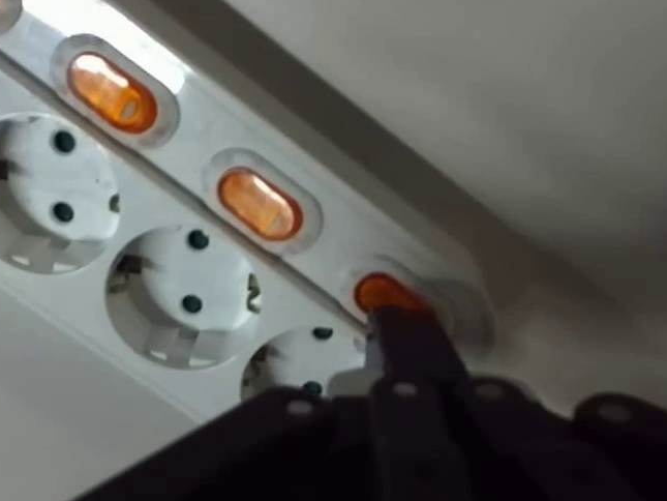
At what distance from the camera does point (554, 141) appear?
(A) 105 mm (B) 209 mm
B
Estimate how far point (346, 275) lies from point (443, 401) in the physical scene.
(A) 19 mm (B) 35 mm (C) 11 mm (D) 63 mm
D
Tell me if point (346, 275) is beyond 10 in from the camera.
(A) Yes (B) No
B
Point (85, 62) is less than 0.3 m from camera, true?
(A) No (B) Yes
B
